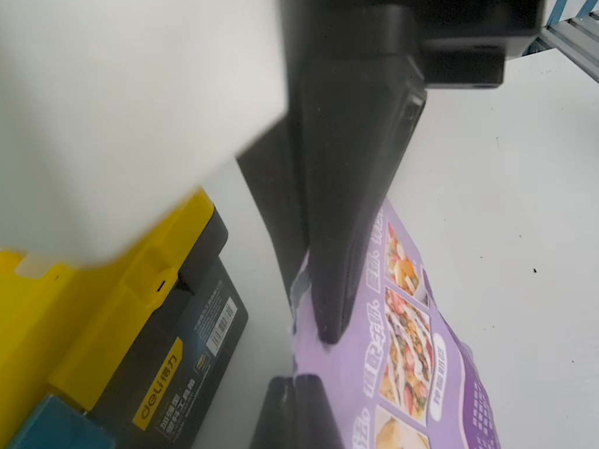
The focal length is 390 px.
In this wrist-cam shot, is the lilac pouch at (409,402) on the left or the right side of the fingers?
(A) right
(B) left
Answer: A
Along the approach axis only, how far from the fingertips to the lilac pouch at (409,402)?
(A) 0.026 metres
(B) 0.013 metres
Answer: A
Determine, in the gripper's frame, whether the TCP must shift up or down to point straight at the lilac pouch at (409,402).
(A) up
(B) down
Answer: B
